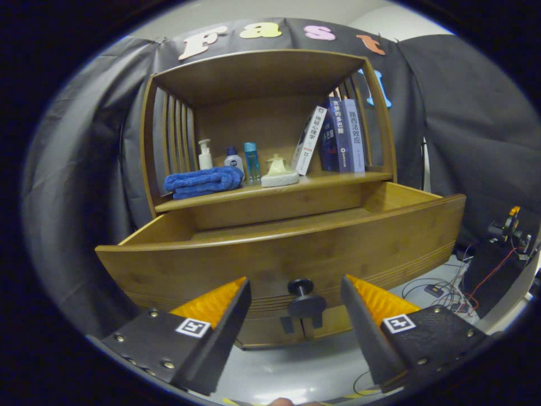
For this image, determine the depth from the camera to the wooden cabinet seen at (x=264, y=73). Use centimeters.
Roughly 42.2 cm from the viewpoint.
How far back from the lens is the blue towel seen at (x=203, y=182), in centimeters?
Roughly 39.4 cm from the viewpoint.
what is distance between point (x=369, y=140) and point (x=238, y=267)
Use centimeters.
Just about 48.8 cm.
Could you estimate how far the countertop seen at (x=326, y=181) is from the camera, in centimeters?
About 35.7 cm.
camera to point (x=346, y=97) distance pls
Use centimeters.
Point (x=346, y=97) sits about 47.5 cm away.
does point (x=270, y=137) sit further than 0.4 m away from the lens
yes
